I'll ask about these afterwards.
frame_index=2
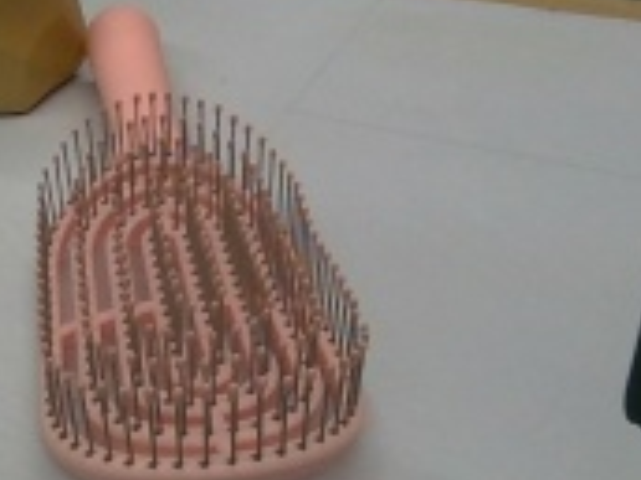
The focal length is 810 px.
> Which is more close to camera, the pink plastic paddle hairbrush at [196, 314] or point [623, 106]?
The pink plastic paddle hairbrush at [196, 314].
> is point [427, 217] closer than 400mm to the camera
Yes.
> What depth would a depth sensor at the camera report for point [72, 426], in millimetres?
163mm.
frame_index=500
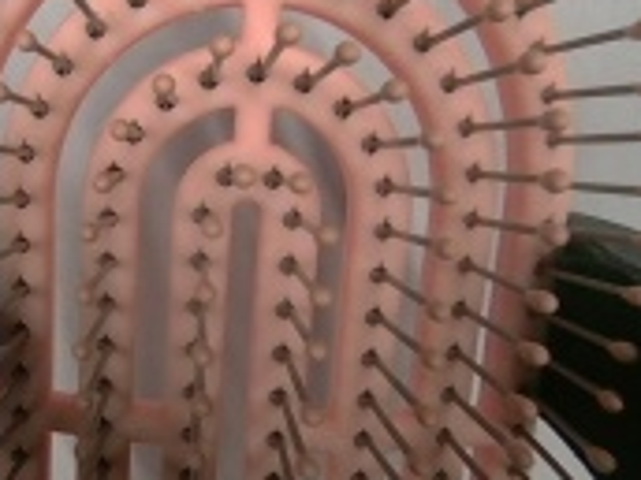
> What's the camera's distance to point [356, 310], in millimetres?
85mm.
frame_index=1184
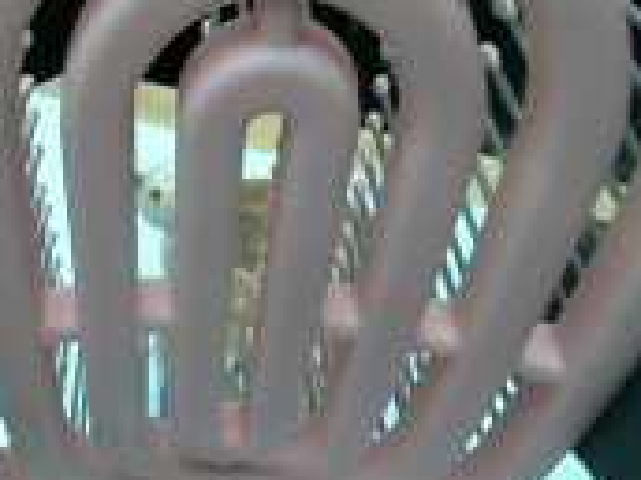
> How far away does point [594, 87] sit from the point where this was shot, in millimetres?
68mm.
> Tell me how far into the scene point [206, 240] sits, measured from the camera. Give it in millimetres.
71mm.
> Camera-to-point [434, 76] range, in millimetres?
66mm.
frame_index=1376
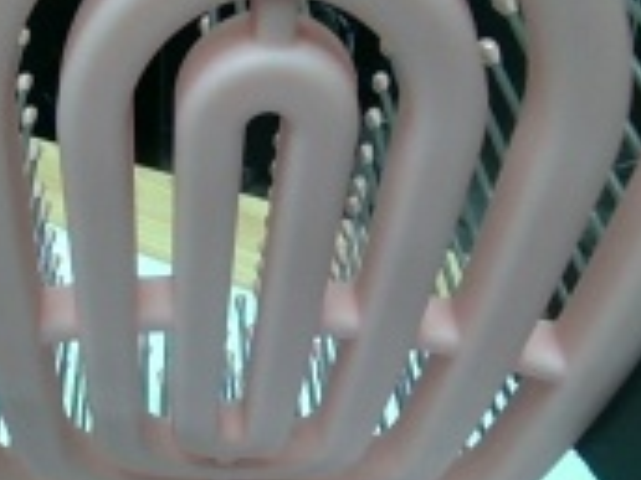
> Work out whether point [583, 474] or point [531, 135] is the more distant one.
Point [583, 474].
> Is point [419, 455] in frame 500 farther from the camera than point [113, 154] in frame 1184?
Yes.
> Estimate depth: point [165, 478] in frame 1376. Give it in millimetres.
90mm.
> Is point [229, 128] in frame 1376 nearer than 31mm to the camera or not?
No.
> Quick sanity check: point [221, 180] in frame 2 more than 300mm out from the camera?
No.
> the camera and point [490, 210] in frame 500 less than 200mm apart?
Yes.
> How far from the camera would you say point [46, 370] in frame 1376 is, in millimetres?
78mm.
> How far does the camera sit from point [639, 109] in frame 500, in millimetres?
133mm.
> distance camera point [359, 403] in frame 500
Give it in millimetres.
86mm.
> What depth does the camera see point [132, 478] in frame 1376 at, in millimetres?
91mm.
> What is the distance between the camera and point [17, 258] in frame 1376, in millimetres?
70mm.
